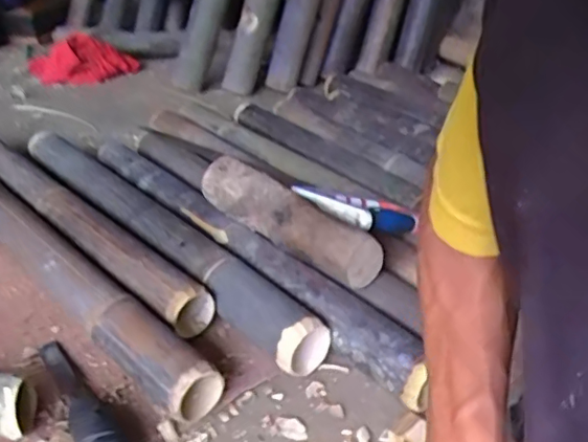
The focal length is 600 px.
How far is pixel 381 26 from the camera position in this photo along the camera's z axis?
1.279 meters

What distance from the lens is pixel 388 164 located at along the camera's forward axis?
2.982 feet

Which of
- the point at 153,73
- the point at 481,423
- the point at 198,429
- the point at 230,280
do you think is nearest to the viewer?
the point at 481,423

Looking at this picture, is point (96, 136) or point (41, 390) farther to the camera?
point (96, 136)

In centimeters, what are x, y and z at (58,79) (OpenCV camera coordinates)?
(-64.2, -38.6, 163.8)

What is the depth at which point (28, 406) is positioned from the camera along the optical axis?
20.83 inches

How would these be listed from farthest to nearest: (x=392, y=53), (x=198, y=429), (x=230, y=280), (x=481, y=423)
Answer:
(x=392, y=53) > (x=230, y=280) > (x=198, y=429) > (x=481, y=423)

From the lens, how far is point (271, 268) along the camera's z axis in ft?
2.225

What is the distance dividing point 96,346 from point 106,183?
311 mm

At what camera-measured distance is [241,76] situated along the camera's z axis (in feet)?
4.102

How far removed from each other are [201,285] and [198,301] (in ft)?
0.075

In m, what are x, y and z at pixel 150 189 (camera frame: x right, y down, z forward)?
(-0.206, -0.046, 0.861)

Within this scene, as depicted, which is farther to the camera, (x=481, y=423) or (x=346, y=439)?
(x=346, y=439)

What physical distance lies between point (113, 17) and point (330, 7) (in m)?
0.547

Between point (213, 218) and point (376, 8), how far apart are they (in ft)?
2.327

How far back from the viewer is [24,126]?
4.696ft

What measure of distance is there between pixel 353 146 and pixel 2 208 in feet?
1.715

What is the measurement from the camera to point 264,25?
1.170 m

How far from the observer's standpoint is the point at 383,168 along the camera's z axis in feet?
2.961

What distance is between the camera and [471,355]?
0.340 m

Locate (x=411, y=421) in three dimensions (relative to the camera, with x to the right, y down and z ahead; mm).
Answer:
(109, 185, 555)

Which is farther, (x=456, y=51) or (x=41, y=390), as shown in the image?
(x=456, y=51)

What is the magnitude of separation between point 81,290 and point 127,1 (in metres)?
1.001
